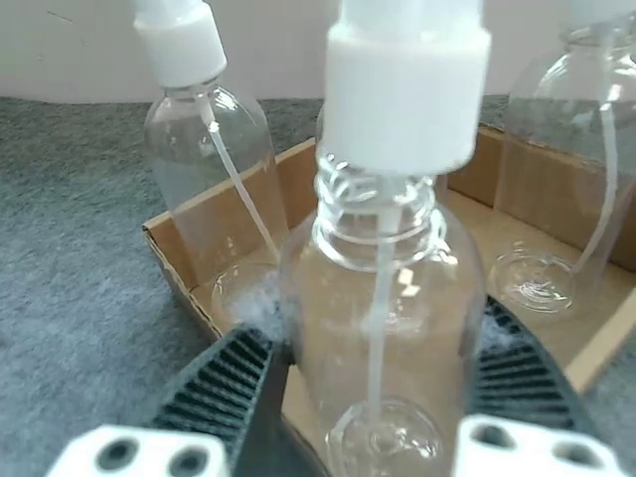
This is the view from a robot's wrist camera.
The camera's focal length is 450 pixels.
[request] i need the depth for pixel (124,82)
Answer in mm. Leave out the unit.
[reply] 391
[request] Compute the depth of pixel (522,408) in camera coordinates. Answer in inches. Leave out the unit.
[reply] 3.3
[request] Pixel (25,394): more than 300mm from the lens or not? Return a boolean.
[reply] false
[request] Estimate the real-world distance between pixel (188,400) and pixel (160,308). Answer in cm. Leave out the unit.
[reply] 12.7
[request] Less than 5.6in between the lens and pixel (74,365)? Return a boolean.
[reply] false
